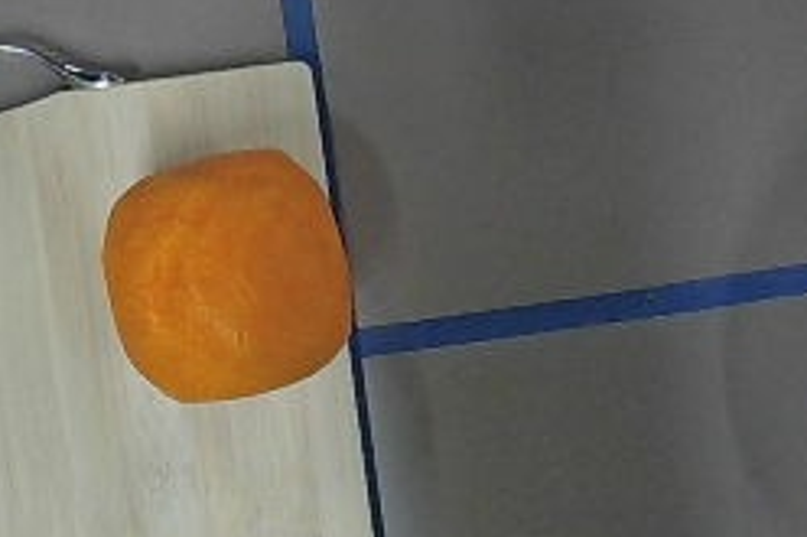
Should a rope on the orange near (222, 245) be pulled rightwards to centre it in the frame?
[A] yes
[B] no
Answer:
A
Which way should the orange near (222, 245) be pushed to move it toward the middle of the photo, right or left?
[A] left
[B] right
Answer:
B
